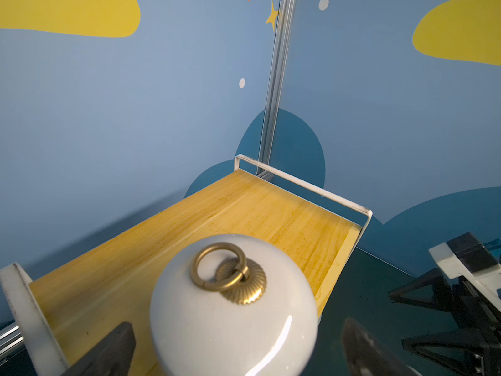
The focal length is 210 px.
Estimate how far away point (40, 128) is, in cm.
31.0
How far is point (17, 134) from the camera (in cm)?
29.5
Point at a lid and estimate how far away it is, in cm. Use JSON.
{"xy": [217, 333], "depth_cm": 7.5}
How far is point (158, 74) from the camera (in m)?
0.411
